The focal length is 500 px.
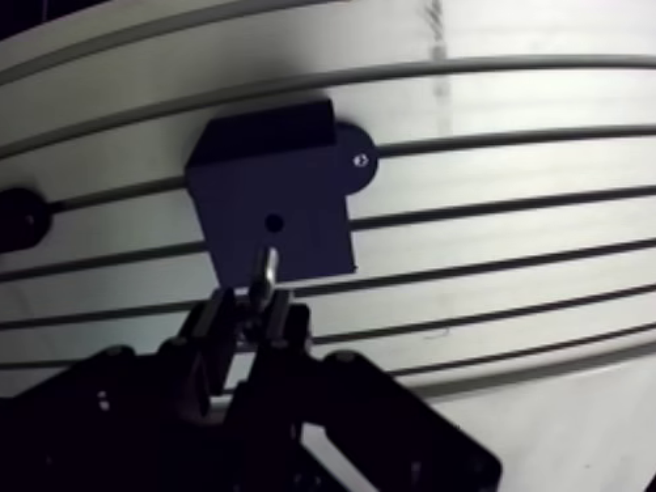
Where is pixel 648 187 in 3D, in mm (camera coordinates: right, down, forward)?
(244, -46, 325)

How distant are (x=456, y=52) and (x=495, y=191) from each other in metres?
0.10

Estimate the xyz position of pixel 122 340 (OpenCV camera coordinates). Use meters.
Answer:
(-0.173, 0.078, 0.391)

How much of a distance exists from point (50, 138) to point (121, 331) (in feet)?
0.56

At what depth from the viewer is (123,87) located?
0.902 ft

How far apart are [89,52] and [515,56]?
10.19 inches

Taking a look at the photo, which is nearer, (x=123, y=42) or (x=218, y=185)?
(x=218, y=185)

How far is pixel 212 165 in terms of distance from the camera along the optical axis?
0.23 m

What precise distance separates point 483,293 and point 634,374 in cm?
21.4

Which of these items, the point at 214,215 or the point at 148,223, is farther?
the point at 148,223

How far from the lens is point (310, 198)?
0.24 metres

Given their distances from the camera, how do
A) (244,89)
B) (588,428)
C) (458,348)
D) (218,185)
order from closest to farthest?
(218,185) → (244,89) → (458,348) → (588,428)

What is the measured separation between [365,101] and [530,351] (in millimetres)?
269

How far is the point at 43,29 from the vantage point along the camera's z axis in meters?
0.25

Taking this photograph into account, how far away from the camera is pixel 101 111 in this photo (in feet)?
0.92

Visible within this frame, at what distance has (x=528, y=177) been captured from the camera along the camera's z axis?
31.6cm

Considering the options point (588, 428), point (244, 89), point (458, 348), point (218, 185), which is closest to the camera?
point (218, 185)

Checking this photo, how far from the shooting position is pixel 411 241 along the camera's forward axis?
34.2cm

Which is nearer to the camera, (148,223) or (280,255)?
(280,255)

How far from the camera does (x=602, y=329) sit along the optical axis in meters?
0.40

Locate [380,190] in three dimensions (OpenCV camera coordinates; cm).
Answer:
(3.3, -3.6, 32.0)

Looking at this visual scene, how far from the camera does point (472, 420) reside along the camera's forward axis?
17.39 inches

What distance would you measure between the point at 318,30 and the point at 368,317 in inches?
8.34
